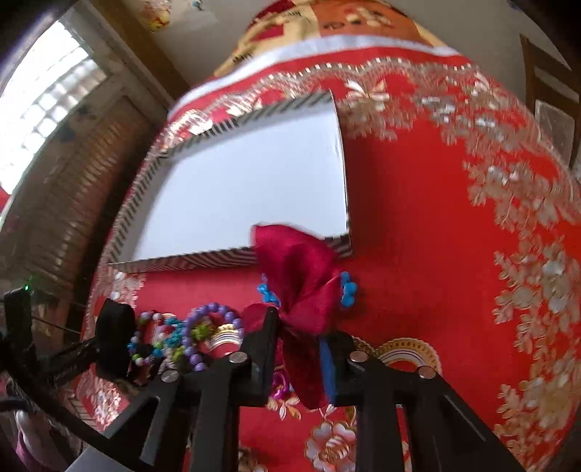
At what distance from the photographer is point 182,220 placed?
264 mm

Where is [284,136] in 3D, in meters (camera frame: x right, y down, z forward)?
(-0.010, -0.158, 0.261)

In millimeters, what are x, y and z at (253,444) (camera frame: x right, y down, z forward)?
(-30, 148, 129)

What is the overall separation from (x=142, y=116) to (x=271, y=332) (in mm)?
815

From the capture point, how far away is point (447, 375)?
10.8cm

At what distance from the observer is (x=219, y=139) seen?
30.9 cm

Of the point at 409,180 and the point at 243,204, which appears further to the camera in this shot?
the point at 243,204

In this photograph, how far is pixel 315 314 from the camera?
0.092 meters

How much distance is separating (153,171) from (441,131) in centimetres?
44.7

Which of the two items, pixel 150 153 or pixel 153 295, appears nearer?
pixel 153 295

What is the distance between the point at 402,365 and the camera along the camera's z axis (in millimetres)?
124

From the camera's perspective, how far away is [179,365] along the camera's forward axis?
0.518ft

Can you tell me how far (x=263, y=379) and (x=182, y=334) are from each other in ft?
0.431

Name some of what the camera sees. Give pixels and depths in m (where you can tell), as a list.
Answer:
- dark red satin bow (301, 276): 0.099 m
- blue bead ring (347, 289)

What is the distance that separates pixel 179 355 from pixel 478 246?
27.2 centimetres

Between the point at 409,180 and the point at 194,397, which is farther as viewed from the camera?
the point at 409,180

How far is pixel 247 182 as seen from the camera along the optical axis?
0.807 feet

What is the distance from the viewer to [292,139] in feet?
0.832
